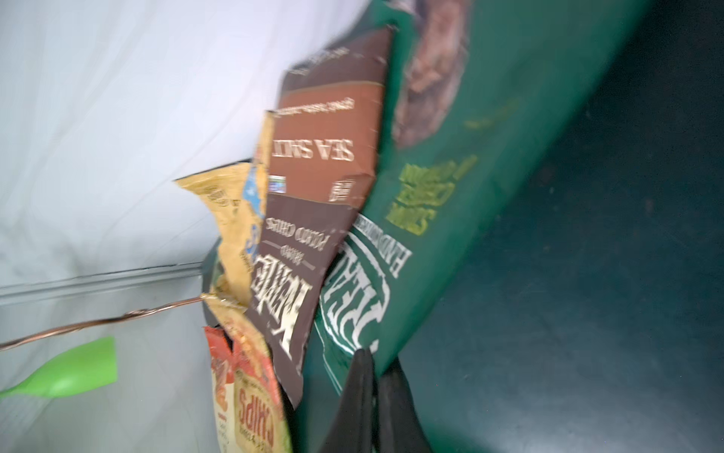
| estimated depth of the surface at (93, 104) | 26.9 cm |
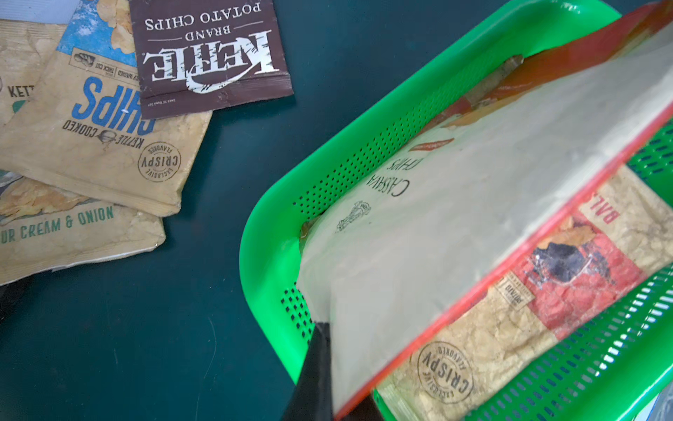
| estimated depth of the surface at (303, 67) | 29.7 cm |
